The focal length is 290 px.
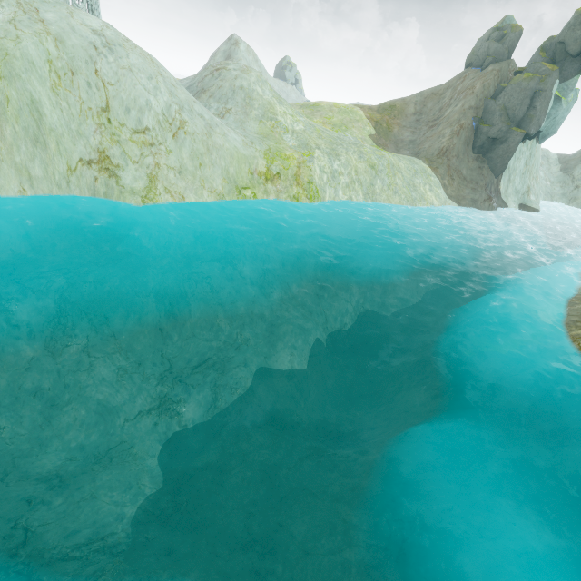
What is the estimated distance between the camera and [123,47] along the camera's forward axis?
1698 cm

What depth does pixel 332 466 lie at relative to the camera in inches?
484

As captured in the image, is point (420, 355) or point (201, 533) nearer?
point (201, 533)

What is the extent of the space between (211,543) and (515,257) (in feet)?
135

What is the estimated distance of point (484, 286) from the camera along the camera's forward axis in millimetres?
26812

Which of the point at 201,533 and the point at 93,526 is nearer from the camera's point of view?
the point at 93,526

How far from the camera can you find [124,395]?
44.0 ft

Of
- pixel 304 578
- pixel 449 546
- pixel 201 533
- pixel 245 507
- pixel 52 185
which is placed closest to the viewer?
pixel 449 546

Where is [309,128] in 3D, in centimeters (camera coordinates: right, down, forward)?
(174, -1518, 2722)

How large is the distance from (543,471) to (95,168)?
23.6m

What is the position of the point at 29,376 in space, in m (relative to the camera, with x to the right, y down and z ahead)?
(-11.17, 3.67, 12.43)

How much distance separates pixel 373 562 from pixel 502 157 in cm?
4146

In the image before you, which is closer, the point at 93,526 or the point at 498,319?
the point at 93,526

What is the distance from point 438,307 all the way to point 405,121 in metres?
28.6

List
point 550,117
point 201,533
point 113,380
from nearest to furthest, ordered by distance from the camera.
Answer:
1. point 201,533
2. point 113,380
3. point 550,117

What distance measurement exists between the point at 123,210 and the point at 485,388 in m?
21.2

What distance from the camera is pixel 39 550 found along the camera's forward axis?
812cm

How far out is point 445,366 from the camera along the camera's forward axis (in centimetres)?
1617

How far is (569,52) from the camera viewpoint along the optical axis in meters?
32.1

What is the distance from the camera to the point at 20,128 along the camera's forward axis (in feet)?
46.6

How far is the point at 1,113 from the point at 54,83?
9.43 feet

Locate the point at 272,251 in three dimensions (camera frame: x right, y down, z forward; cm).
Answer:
(-123, -268, 2019)

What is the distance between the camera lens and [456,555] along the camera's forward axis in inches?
306
